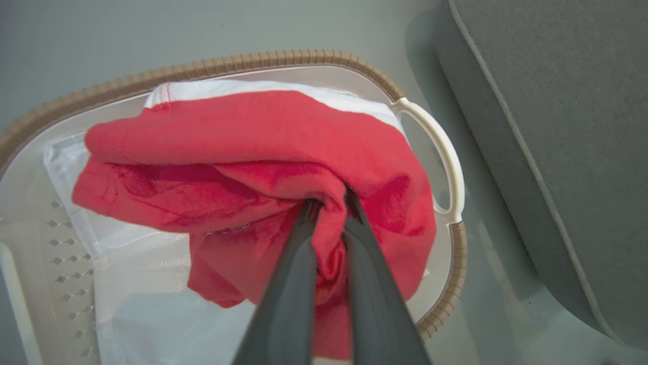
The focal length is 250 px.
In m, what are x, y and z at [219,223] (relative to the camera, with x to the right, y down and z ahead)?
(-0.040, 0.019, 0.094)

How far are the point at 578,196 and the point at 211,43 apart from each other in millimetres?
488

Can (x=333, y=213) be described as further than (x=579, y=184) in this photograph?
No

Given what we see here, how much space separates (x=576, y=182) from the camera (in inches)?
10.46

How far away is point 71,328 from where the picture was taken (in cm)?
14.5

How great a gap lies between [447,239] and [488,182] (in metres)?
0.290

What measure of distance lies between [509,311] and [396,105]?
39.9 centimetres

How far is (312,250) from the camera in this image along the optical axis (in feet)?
0.235

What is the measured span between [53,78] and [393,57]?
1.526 feet

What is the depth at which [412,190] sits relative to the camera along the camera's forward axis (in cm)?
9.3

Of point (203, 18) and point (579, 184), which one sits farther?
point (203, 18)

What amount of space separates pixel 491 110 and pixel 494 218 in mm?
192

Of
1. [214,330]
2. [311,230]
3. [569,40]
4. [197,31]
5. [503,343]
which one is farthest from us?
[503,343]

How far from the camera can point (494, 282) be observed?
384 millimetres

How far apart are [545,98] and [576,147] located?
0.206 feet

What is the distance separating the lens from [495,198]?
0.422 metres

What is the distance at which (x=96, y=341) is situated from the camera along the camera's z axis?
159mm

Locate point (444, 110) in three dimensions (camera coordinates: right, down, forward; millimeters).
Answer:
(210, -111, 433)

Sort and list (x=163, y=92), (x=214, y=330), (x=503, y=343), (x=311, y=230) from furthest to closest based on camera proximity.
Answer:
1. (x=503, y=343)
2. (x=214, y=330)
3. (x=163, y=92)
4. (x=311, y=230)

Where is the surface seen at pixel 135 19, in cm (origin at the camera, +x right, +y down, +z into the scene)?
(-24.2, -19.7, 30.2)

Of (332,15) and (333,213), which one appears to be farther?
(332,15)

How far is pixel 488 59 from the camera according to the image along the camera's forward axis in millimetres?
310

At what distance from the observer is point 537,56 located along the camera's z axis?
0.262 metres
